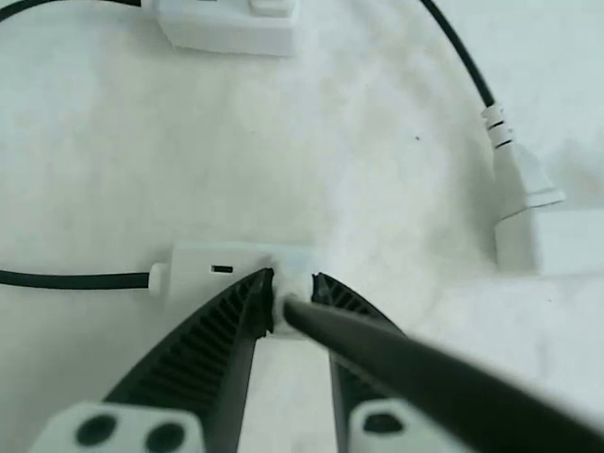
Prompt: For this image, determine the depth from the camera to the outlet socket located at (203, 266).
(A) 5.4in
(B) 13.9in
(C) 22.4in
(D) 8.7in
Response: A

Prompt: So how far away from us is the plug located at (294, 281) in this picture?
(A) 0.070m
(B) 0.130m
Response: B

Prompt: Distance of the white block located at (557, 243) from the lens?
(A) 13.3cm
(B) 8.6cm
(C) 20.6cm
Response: A

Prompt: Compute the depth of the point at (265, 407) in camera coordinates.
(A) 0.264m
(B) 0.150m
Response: B

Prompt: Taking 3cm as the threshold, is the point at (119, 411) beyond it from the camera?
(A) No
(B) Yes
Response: B

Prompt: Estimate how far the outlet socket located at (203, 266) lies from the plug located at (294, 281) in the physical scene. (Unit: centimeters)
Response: 3.1cm

